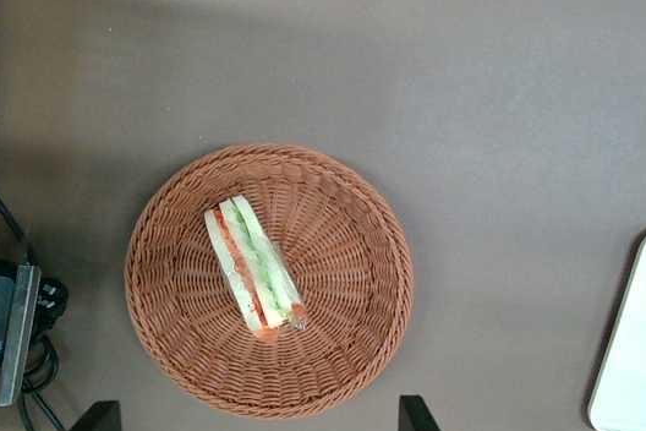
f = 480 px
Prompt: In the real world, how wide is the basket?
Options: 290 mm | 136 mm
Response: 290 mm

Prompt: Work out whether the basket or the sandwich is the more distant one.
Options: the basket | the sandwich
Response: the basket

